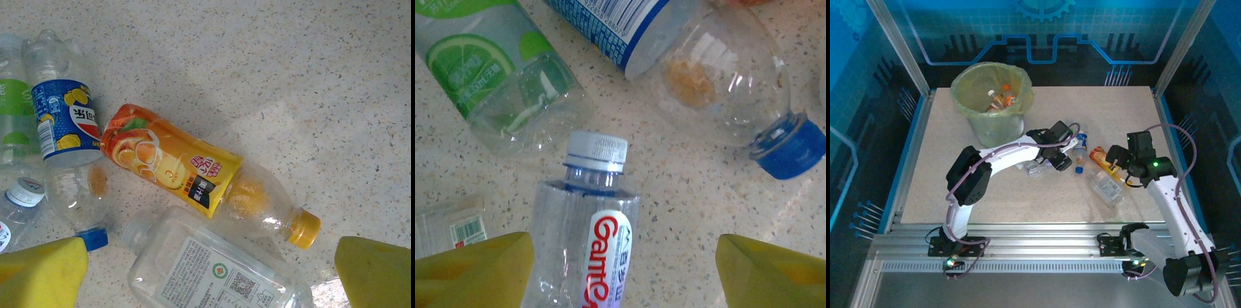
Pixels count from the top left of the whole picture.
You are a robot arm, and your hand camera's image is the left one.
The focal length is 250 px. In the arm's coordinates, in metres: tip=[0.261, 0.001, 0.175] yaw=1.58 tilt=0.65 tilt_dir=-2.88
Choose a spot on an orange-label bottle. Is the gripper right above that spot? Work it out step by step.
Orange-label bottle: pixel (173, 163)
Going straight down, the gripper lands at: (235, 222)
Error right in the picture ~ -0.050 m
Error up in the picture ~ 0.047 m
Picture right, in the arm's axes = (cos(yaw), sin(yaw)) = (cos(1.58), sin(1.58)) = (-0.009, 1.000)
Picture up, in the arm's axes = (-sin(yaw), cos(yaw)) = (-1.000, -0.009)
Move = error right * picture right + error up * picture up = -0.050 * (-0.009, 1.000) + 0.047 * (-1.000, -0.009) = (-0.047, -0.050) m
Target = tip + move = (0.261, 0.001) + (-0.047, -0.050) = (0.214, -0.049) m
Distance to move = sqrt((-0.047)**2 + (-0.050)**2) = 0.069 m
Lined up (within 0.02 m)? 0.069 >= 0.02, so no
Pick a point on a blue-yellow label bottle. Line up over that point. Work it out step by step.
Blue-yellow label bottle: pixel (64, 122)
Going straight down, the gripper lands at: (235, 222)
Error right in the picture ~ -0.162 m
Error up in the picture ~ 0.092 m
Picture right, in the arm's axes = (cos(yaw), sin(yaw)) = (cos(1.58), sin(1.58)) = (-0.009, 1.000)
Picture up, in the arm's axes = (-sin(yaw), cos(yaw)) = (-1.000, -0.009)
Move = error right * picture right + error up * picture up = -0.162 * (-0.009, 1.000) + 0.092 * (-1.000, -0.009) = (-0.091, -0.163) m
Target = tip + move = (0.261, 0.001) + (-0.091, -0.163) = (0.170, -0.162) m
Distance to move = sqrt((-0.091)**2 + (-0.163)**2) = 0.187 m
Lined up before the move (within 0.02 m)? 0.187 >= 0.02, so no
